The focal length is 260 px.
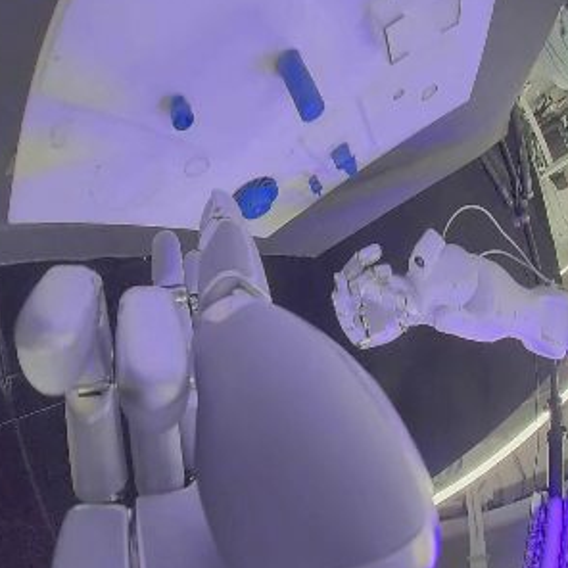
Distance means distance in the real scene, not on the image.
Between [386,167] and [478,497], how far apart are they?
2.69 meters

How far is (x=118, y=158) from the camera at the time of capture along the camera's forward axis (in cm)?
16.1

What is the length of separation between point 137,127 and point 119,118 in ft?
0.05

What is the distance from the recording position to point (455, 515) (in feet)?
6.24

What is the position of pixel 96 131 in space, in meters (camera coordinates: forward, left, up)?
(0.131, 0.119, 0.082)

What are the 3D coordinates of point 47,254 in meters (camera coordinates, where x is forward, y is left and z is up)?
(0.198, 0.243, 0.030)

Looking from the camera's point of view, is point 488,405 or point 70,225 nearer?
point 70,225

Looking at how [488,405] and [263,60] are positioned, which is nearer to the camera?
[263,60]

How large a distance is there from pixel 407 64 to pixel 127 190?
0.887 feet

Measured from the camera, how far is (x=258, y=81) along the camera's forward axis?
166 mm

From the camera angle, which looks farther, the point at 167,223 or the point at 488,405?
the point at 488,405

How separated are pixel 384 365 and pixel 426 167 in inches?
24.80

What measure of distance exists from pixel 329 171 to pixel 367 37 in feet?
0.62

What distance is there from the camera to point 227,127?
0.19 meters

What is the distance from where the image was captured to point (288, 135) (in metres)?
0.24

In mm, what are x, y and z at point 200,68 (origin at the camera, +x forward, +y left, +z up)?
(135, 50, 108)

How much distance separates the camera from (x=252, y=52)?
0.467ft

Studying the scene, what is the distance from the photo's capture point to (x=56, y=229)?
18.0 cm

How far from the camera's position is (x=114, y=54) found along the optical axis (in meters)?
0.10

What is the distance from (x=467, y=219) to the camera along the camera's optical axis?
66.6cm

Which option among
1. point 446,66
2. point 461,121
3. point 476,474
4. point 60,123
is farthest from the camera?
point 476,474

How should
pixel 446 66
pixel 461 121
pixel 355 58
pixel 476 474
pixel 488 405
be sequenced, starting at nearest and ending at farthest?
pixel 355 58, pixel 446 66, pixel 461 121, pixel 488 405, pixel 476 474

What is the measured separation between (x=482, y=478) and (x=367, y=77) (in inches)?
109.92
